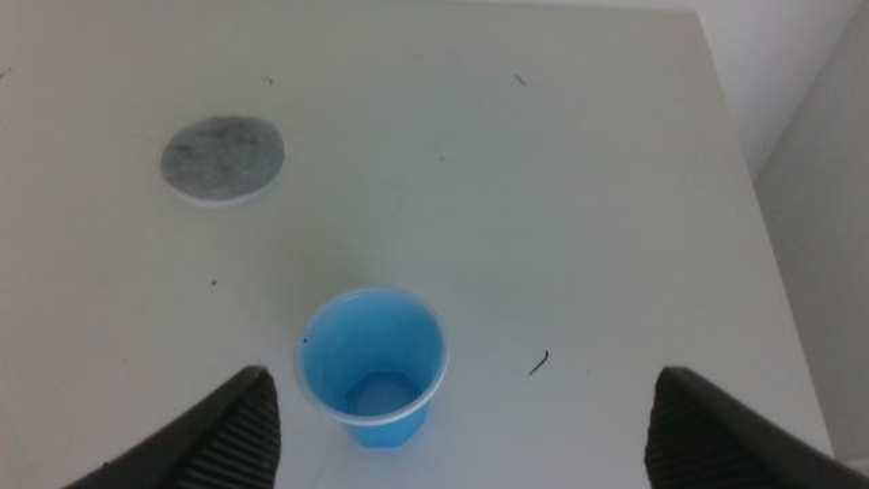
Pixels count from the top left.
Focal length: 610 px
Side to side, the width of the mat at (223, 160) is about 9cm.
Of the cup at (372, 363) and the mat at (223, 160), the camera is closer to the cup.
